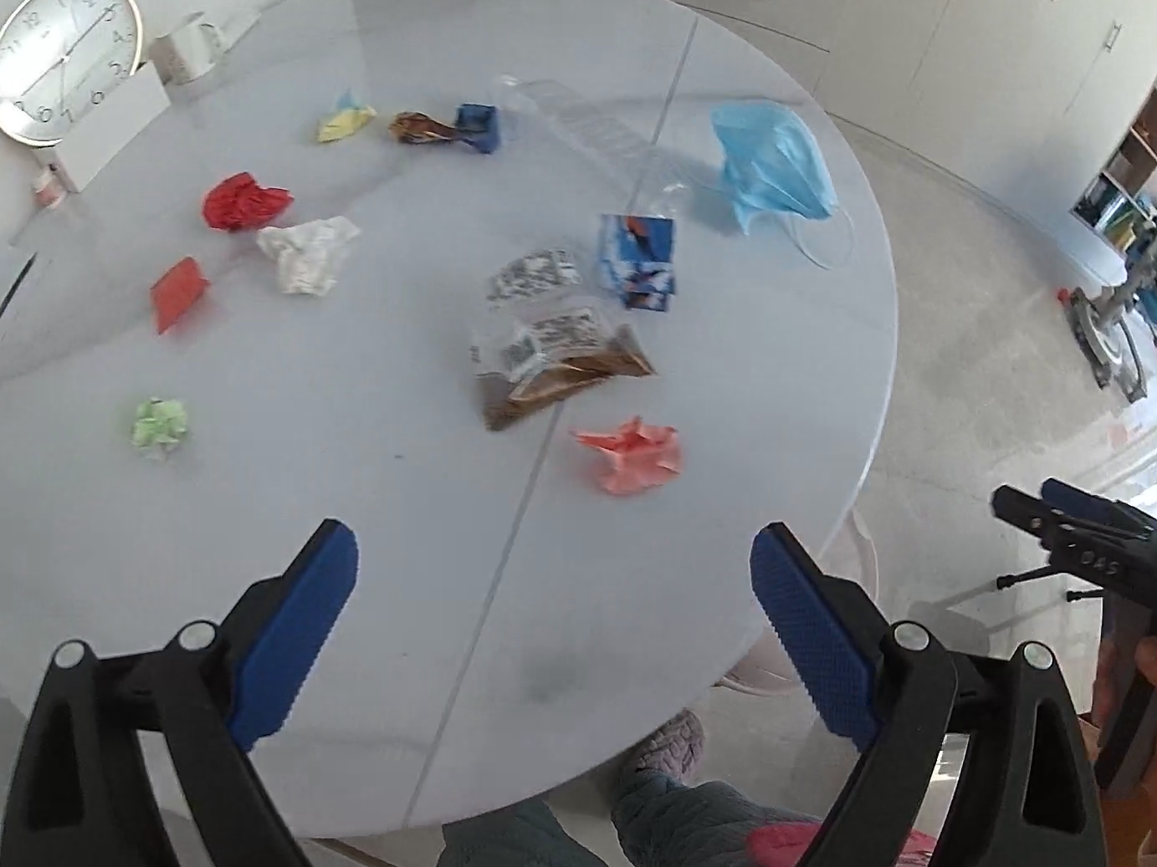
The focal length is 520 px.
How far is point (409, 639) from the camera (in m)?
0.24
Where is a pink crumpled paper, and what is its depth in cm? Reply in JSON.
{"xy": [634, 455], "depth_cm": 27.5}
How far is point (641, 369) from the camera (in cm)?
29.5
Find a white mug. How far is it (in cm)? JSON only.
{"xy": [186, 45], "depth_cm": 48.1}
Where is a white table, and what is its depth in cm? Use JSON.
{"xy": [412, 629], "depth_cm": 24.3}
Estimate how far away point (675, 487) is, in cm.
28.6
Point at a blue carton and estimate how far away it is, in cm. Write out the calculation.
Pixel: (640, 261)
Endpoints: (598, 263), (673, 263)
Apparent size = 673 - 598 = 75 px
Physical size: about 5.0 cm
Distance from the camera = focal length * physical size / apparent size = 520 * 5.0 / 75 = 34.7 cm
